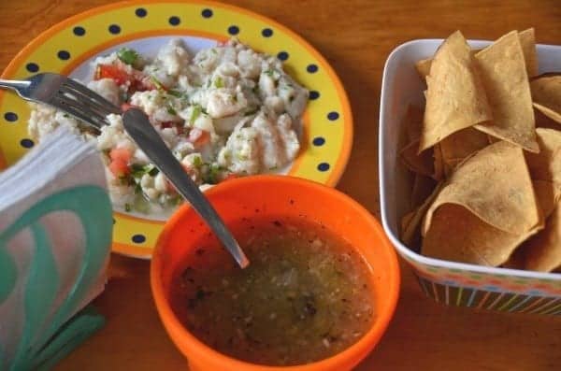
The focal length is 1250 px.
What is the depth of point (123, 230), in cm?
76.9
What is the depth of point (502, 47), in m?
0.77
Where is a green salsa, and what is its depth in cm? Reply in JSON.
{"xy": [277, 294], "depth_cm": 70.8}
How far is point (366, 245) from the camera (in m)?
0.73
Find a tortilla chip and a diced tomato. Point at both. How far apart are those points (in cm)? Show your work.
Tortilla chip: at (453, 92), depth: about 74.0 cm
Diced tomato: at (112, 74), depth: about 85.7 cm
Difference in the image plane: about 21.8 cm
Depth difference = 85.7 - 74.0 = 11.7 cm
Distance = sqrt(difference in the image plane^2 + depth difference^2) = sqrt(21.8^2 + 11.7^2) = 24.7 cm
